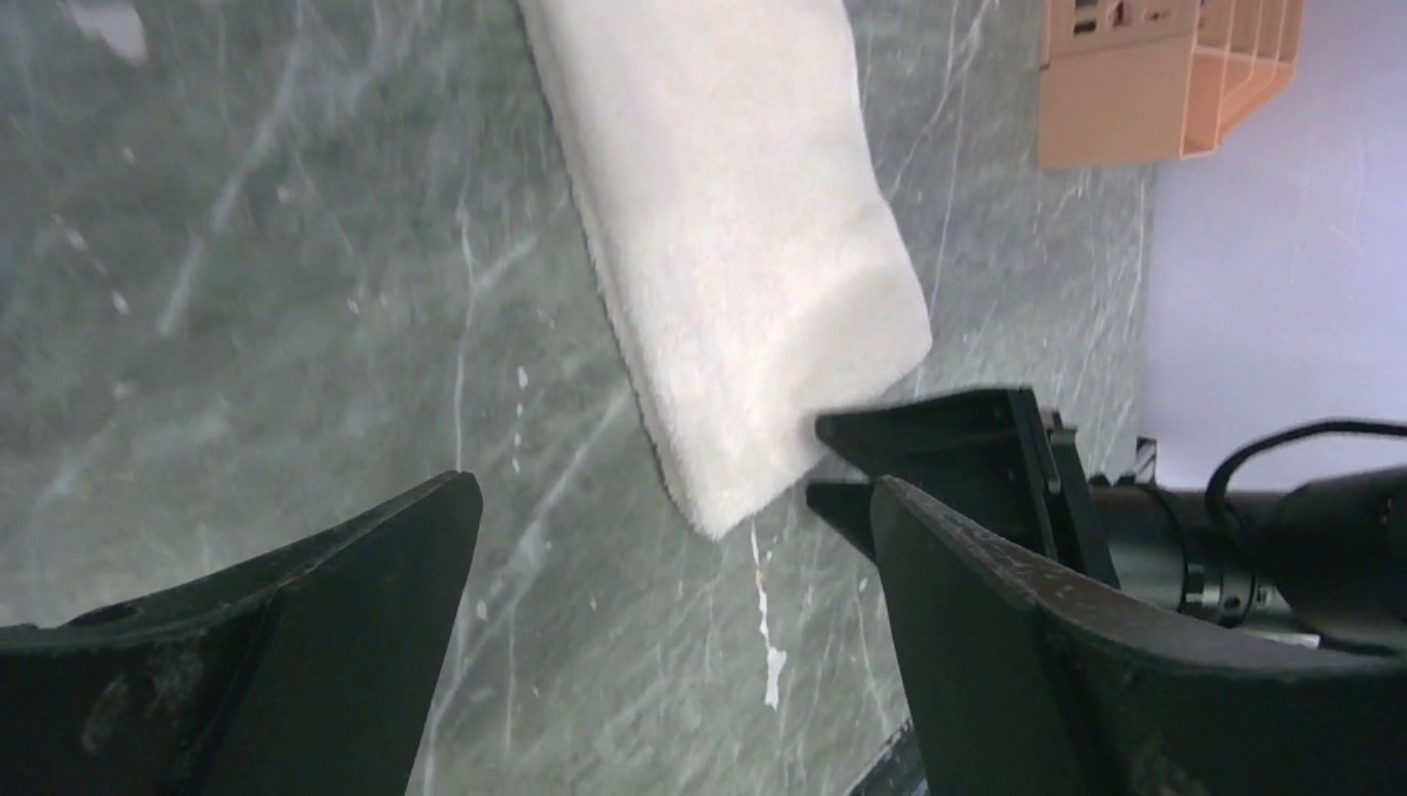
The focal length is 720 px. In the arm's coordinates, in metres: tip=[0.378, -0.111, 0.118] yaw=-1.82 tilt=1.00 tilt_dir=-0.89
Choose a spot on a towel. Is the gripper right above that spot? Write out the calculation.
Towel: pixel (754, 269)
Spot straight below the gripper: (449, 416)
Error right in the picture ≈ 0.121 m
Error up in the picture ≈ 0.050 m
Picture right, in the arm's axes = (cos(yaw), sin(yaw)) = (cos(-1.82), sin(-1.82)) = (-0.247, -0.969)
Picture up, in the arm's axes = (-sin(yaw), cos(yaw)) = (0.969, -0.247)
Move = error right × picture right + error up × picture up = 0.121 × (-0.247, -0.969) + 0.050 × (0.969, -0.247) = (0.019, -0.130) m
New position = tip + move = (0.378, -0.111) + (0.019, -0.130) = (0.397, -0.241) m
Length of the move = √(0.019² + (-0.130)²) = 0.131 m
Lined up (within 0.02 m)? 0.131 ≥ 0.02, so no
